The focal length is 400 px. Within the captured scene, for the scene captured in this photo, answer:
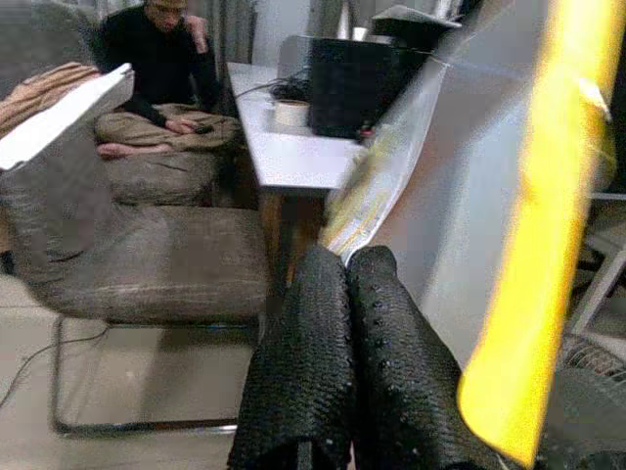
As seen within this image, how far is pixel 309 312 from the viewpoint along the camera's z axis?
0.065m

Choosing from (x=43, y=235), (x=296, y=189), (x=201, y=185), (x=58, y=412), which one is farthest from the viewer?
(x=201, y=185)

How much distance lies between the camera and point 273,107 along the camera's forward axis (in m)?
0.991

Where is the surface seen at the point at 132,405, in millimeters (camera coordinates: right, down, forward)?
(-453, 434, 980)

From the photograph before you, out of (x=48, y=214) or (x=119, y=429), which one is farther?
(x=119, y=429)

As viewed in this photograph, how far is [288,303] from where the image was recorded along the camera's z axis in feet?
0.236

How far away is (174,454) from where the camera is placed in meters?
0.890

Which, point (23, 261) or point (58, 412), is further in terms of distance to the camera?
point (58, 412)

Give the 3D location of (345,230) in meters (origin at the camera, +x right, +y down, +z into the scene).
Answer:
(0.010, 0.000, 0.125)

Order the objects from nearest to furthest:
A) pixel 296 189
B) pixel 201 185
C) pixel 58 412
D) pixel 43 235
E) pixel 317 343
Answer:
1. pixel 317 343
2. pixel 296 189
3. pixel 43 235
4. pixel 58 412
5. pixel 201 185

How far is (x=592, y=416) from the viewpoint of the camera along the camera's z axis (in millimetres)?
585

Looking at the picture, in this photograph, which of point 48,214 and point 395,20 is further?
point 395,20

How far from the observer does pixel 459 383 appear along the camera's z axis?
0.201 ft

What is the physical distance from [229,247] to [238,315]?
16.8 centimetres

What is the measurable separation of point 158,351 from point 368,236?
46.53 inches

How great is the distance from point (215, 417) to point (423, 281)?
1.018 m

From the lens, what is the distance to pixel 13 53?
0.706 meters

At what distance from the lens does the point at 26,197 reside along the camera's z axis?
2.095 ft

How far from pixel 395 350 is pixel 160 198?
3.983ft

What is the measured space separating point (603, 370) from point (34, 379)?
1.237 m

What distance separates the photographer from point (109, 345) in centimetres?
113.9

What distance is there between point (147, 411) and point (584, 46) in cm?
111.9

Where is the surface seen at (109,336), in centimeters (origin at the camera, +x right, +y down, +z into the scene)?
(-60.9, 31.0, 116.8)
